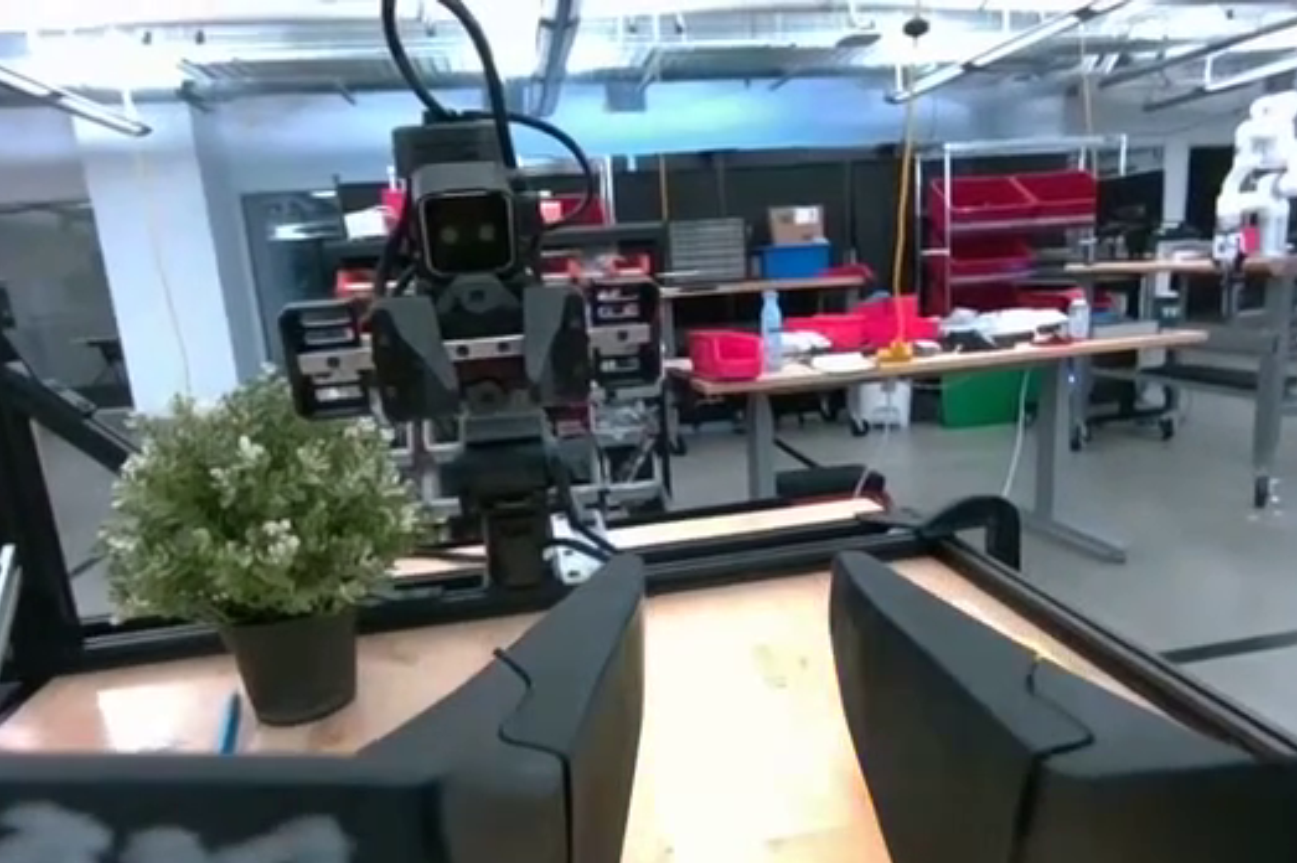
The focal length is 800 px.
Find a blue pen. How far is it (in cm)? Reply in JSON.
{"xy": [234, 705], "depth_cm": 54.4}
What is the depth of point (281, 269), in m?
4.87
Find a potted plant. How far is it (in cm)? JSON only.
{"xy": [266, 522], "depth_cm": 45.4}
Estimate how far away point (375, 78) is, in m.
4.81
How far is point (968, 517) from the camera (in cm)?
71.9
